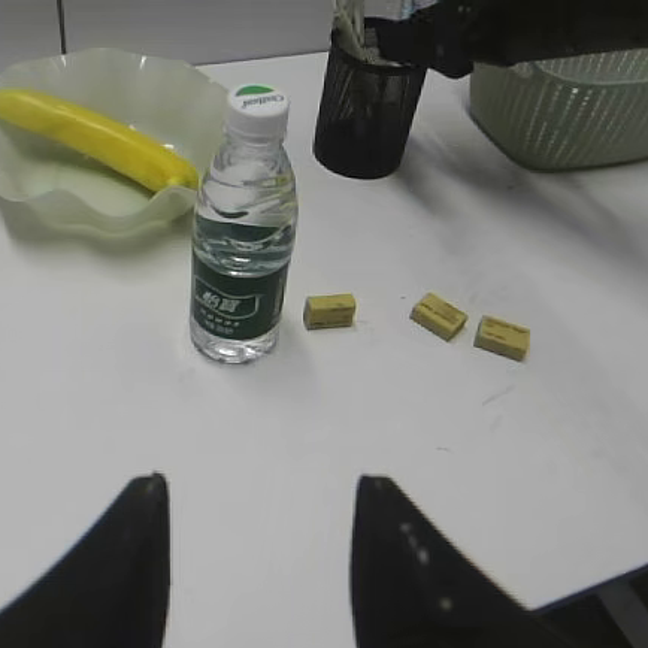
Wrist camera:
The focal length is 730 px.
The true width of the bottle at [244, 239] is 5.5 cm.
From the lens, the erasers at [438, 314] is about 49.4 cm away.
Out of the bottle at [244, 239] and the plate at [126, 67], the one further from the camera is the plate.
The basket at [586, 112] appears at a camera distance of 58.7 cm.
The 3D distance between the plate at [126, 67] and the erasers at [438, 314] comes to 32.9 cm.
